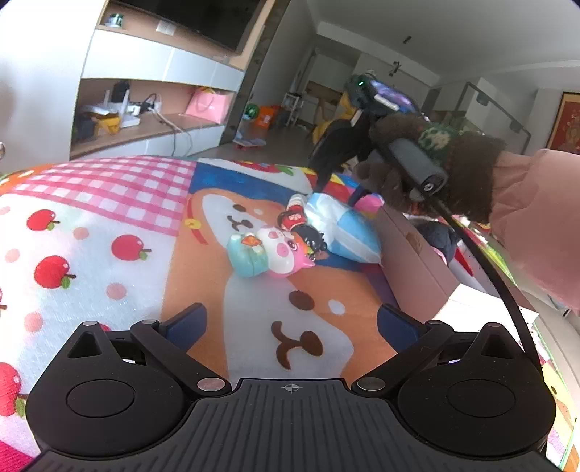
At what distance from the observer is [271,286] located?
0.713 ft

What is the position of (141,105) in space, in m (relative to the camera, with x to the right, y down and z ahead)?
(-0.956, -0.865, 1.399)

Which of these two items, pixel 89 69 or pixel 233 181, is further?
pixel 89 69

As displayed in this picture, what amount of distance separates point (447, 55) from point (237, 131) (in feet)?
12.183

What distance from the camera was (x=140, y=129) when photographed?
126.5cm

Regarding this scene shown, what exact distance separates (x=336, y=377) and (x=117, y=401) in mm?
145

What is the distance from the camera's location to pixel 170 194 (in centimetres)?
26.9

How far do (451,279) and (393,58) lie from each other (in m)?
5.741

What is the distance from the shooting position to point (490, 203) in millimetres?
210

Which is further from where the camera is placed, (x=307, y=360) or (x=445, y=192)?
(x=445, y=192)

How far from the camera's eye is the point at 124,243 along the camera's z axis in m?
0.183

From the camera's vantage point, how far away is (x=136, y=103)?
135.8 centimetres

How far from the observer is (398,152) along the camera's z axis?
24.8 centimetres

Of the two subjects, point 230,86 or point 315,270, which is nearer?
point 315,270

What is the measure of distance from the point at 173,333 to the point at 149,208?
17.6cm

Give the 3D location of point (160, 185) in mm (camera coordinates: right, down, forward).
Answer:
(-144, -60, 272)

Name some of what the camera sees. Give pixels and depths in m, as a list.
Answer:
- teal toy (247, 254): 0.199 m
- pink box (417, 261): 0.249 m
- blue-and-white striped pouch (341, 229): 0.288 m
- patchwork play mat (109, 232): 0.182 m

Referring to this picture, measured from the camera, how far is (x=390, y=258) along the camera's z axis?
0.301m
